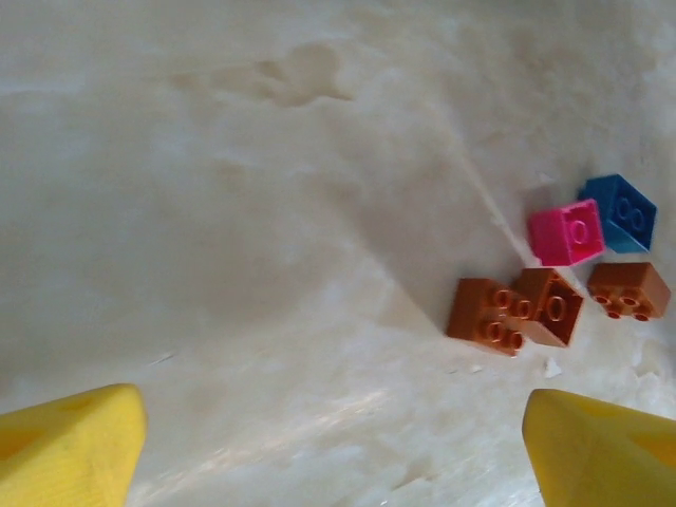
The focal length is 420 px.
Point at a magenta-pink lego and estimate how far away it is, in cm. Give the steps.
Position in the image: (566, 237)
Edges: (531, 244), (600, 227)
Span in the image = √((600 − 531)² + (244 − 227)²) = 71 px
Real span ≈ 3.8 cm
Depth = focal length × real span ÷ span in the image = 420 × 3.8 ÷ 71 = 22.5 cm
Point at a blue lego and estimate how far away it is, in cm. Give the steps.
Position in the image: (627, 213)
Edges: (601, 177), (646, 250)
Span in the image = √((646 − 601)² + (250 − 177)²) = 86 px
Real span ≈ 5.6 cm
Depth = focal length × real span ÷ span in the image = 420 × 5.6 ÷ 86 = 27.3 cm
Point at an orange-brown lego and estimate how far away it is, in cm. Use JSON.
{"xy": [632, 289], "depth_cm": 24.3}
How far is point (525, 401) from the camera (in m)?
0.236
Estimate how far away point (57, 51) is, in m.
0.139
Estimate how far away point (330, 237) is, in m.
0.183
